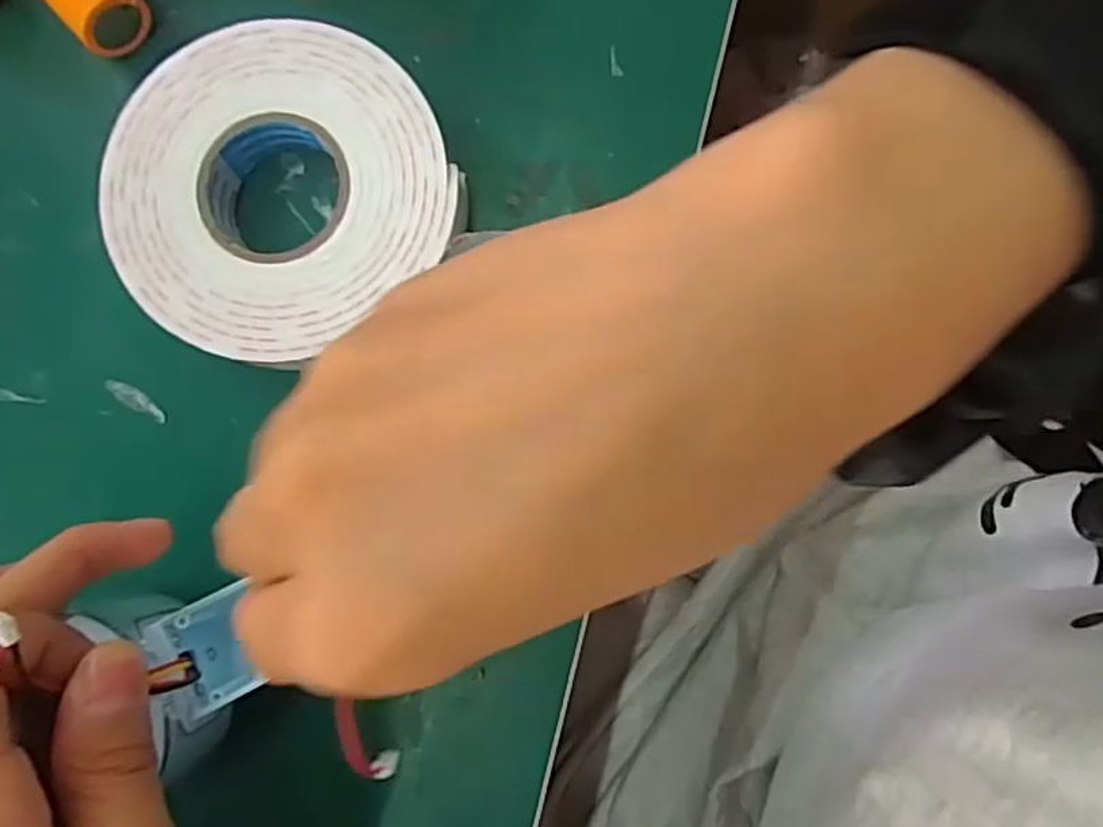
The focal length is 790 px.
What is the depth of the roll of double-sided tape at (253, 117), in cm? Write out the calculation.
Endpoints: (97, 193), (462, 193)
Physical size ≈ 10.7 cm
Apparent size = 462 - 97 = 365 px
Distance = focal length × physical size / apparent size = 790 × 10.7 / 365 = 23.2 cm
